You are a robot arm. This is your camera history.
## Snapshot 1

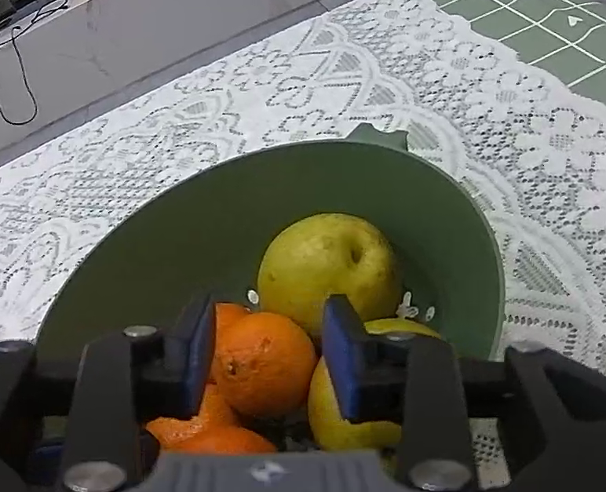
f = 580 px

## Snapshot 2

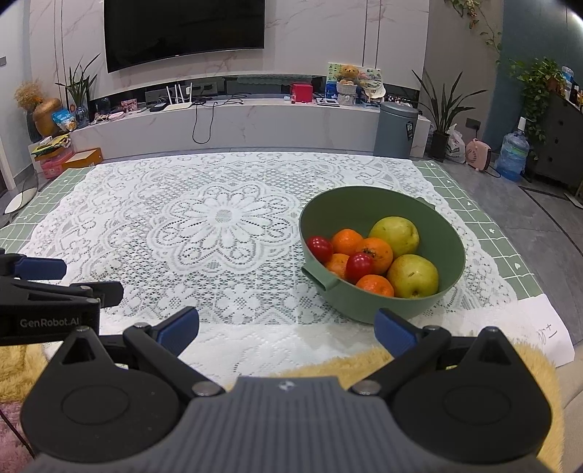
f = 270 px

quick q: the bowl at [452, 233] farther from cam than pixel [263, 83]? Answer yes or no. No
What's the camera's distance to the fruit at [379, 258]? About 11.7 inches
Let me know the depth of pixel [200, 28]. About 53.0 inches
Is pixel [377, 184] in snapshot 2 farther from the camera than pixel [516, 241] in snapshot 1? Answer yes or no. Yes
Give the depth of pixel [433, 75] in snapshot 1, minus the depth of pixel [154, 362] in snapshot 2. 14.8 inches
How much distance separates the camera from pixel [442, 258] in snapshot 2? About 11.9 inches
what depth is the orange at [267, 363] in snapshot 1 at About 9.1 inches
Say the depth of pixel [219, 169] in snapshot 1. About 11.4 inches
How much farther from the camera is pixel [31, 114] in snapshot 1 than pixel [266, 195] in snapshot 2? 47.1 inches
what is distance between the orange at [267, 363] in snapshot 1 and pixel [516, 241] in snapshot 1 About 6.0 inches
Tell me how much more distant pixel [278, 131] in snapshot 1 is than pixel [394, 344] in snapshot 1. About 13.8 inches
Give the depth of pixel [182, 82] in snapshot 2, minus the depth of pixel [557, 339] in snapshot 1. 55.6 inches
